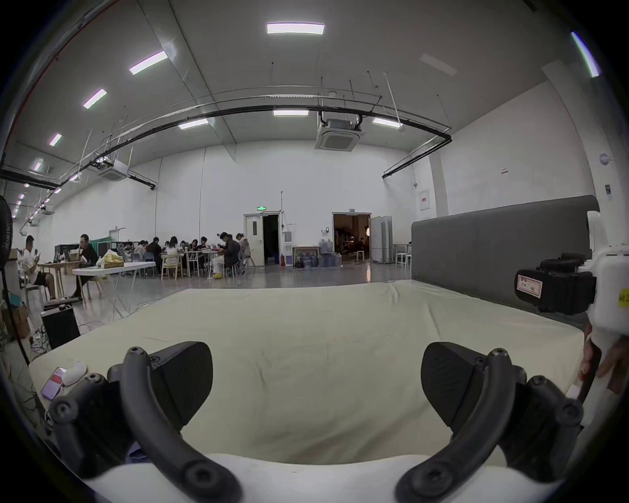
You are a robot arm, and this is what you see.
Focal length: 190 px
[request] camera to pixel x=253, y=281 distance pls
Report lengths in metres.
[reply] Around 4.424 m.
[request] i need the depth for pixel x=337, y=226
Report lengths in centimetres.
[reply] Around 789.5 cm.
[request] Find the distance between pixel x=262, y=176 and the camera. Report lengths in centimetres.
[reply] Around 693.0 cm.
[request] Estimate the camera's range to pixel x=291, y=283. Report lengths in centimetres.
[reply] Around 429.9 cm.
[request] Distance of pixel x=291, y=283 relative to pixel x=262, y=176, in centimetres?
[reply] Around 483.3 cm.
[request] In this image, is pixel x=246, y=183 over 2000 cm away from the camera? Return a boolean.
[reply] False
